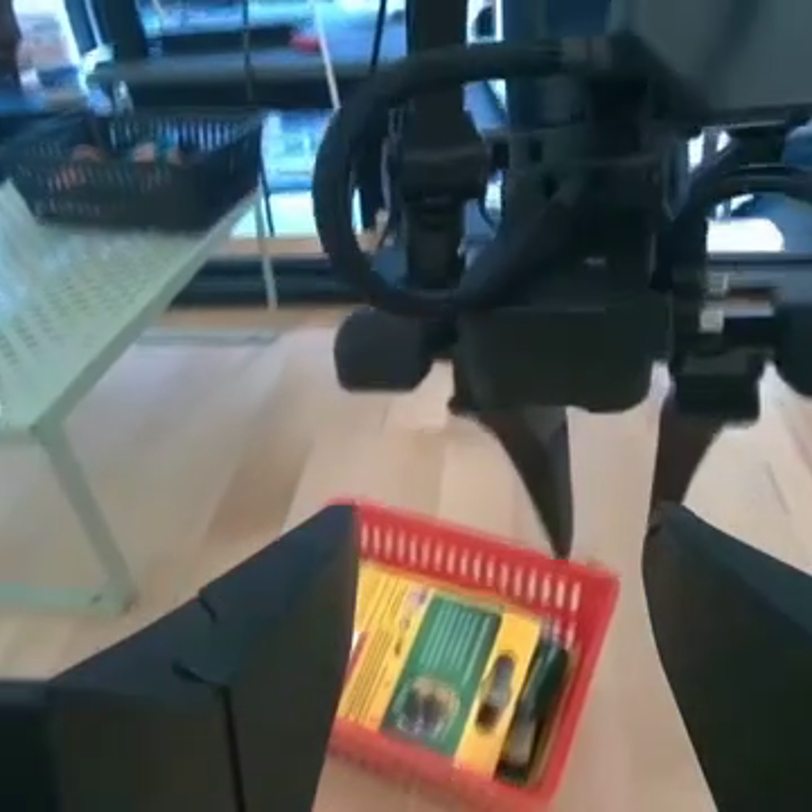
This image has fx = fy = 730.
[request] Determine the left-right offset of the red basket at x=567, y=589 from the fingertips.
[reply] 0.053 m right.
[request] Quick one: in the hand's frame, is the red basket at x=567, y=589 up or down from the tool line, and how far?
[reply] Target offset 0.140 m down.
[request] How far in the gripper's pointing direction does the red basket at x=567, y=589 lie beyond the fingertips?
[reply] Roughly 0.199 m.
